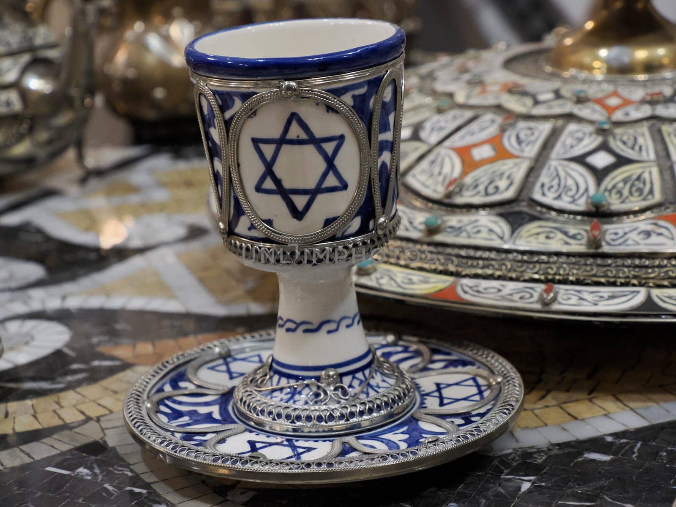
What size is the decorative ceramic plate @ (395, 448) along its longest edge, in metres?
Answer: roughly 0.136 m
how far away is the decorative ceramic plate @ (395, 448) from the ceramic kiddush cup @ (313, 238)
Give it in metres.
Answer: roughly 0.075 m
